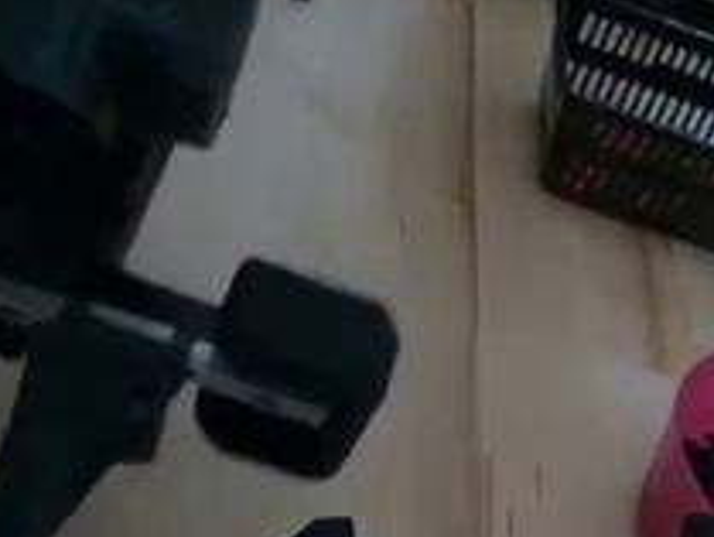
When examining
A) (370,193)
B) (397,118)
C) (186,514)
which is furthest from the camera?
(397,118)

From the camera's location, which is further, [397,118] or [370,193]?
[397,118]

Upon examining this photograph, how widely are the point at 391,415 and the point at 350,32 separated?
24.6cm

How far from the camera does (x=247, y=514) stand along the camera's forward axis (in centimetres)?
31.8

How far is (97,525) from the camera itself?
301mm

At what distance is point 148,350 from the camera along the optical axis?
240 millimetres

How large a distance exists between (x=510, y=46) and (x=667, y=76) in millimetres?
85

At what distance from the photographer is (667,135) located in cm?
46.4

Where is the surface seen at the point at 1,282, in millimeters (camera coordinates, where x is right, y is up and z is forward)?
(-77, -3, 246)

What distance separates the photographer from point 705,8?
696 millimetres

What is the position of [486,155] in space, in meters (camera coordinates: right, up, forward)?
(0.059, 0.050, 0.504)

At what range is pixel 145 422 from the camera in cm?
24.5

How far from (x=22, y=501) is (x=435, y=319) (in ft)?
0.683

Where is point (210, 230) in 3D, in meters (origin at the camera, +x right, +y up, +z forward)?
(-0.052, 0.013, 0.408)

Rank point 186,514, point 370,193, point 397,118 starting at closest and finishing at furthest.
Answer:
point 186,514, point 370,193, point 397,118

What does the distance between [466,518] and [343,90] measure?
232 millimetres

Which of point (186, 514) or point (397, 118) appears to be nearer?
point (186, 514)

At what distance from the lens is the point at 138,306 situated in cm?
24.8

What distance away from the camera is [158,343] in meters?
0.243

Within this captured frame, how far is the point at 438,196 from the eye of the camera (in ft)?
1.539

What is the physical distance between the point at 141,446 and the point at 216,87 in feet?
0.276

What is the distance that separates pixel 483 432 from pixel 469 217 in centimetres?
12.1
